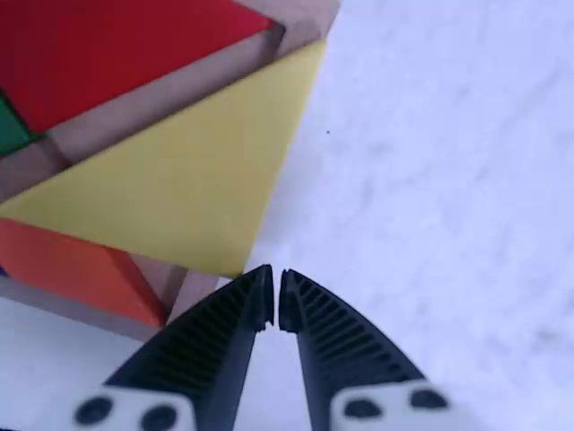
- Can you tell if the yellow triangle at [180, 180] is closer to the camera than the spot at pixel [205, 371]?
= No
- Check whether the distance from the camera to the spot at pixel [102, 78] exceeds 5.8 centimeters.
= Yes
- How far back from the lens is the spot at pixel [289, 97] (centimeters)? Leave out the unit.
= 10.4
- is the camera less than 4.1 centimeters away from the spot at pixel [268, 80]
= No
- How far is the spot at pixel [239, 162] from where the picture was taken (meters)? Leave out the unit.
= 0.113
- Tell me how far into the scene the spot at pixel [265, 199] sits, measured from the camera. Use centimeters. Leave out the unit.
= 11.8
